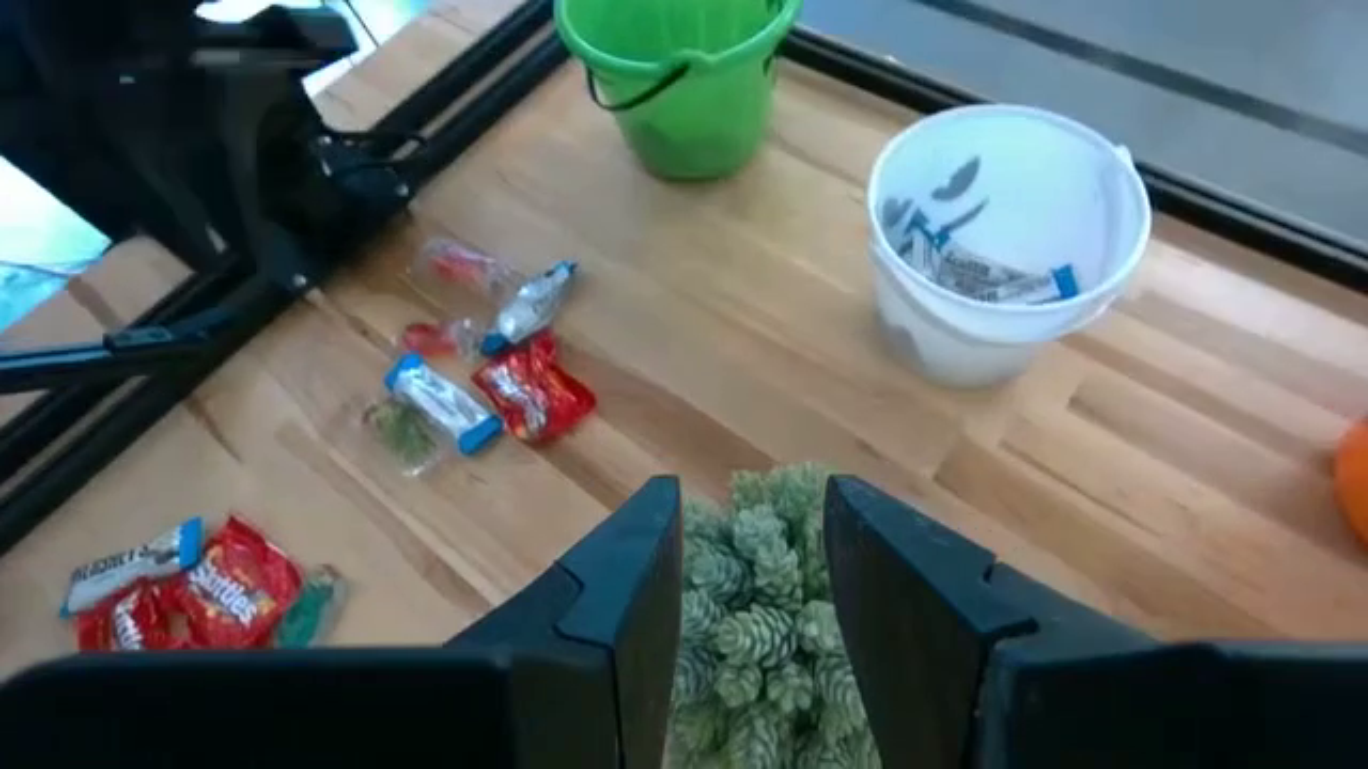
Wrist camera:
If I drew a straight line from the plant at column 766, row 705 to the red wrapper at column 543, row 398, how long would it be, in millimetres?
About 264 mm apart.
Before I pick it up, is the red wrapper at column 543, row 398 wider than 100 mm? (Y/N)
N
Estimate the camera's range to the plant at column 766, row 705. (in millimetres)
268 mm.
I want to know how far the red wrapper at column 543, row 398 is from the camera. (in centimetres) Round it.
It's about 47 cm away.
